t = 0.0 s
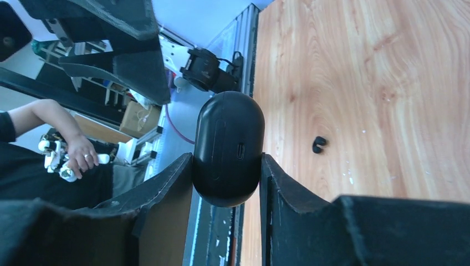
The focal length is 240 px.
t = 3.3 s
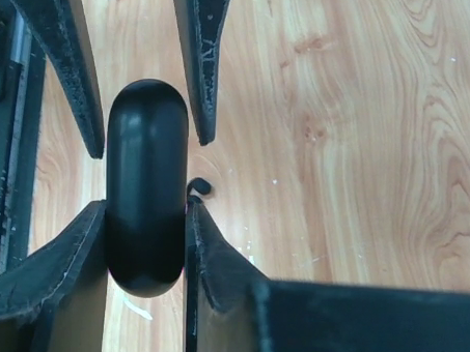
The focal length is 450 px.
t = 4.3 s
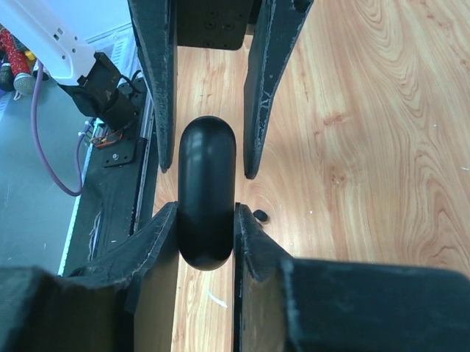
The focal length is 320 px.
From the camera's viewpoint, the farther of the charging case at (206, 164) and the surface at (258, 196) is the surface at (258, 196).
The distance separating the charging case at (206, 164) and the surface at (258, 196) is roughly 31.7 centimeters.
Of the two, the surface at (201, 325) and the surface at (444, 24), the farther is the surface at (444, 24).
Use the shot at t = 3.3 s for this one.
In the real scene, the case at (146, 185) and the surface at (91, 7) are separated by 44.1 centimeters, point to point.
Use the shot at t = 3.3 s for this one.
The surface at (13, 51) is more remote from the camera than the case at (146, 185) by 36.3 centimeters.
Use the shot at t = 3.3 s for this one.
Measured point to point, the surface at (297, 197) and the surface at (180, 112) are 27.2 centimeters apart.
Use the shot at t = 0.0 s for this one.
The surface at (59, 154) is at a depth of 86.4 centimeters.
